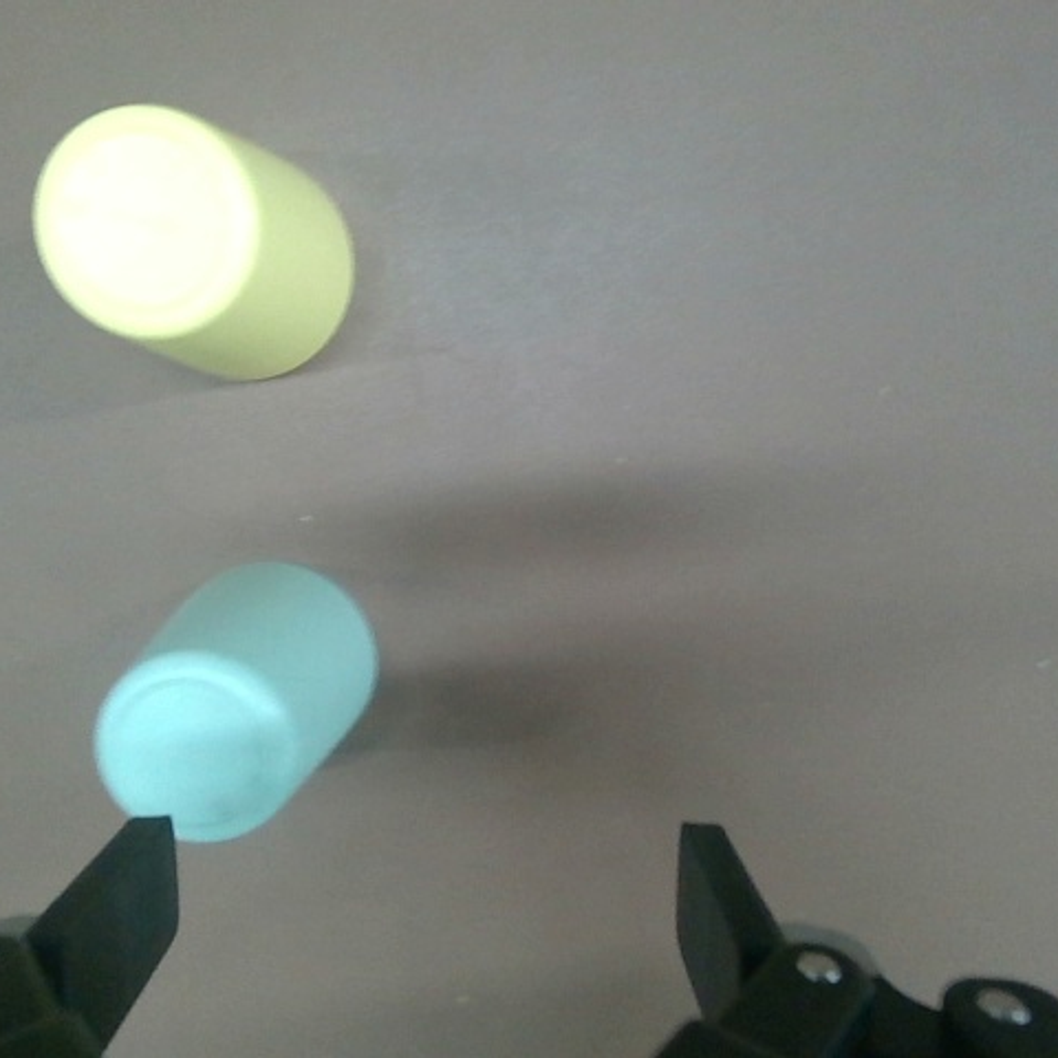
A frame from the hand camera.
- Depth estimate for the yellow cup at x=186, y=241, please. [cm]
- It's roughly 21.1 centimeters from the lens.
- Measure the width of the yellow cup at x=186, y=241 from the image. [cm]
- 5.7 centimeters or so.
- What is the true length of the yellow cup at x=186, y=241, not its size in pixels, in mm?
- I'd put the yellow cup at x=186, y=241 at 98 millimeters.
